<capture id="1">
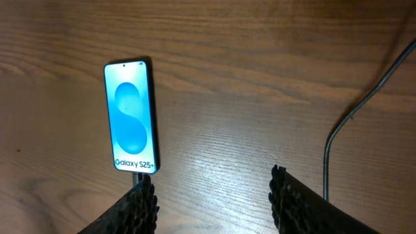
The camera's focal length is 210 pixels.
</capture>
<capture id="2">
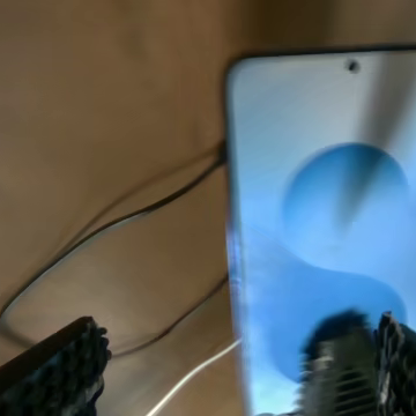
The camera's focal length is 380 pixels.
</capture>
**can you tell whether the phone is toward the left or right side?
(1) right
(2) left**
(1)

